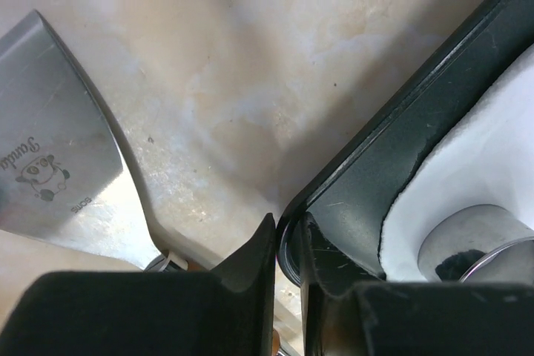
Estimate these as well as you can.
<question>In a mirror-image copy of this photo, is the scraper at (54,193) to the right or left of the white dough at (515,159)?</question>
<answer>right</answer>
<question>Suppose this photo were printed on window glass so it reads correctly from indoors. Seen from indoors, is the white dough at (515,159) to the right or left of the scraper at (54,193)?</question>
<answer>right</answer>
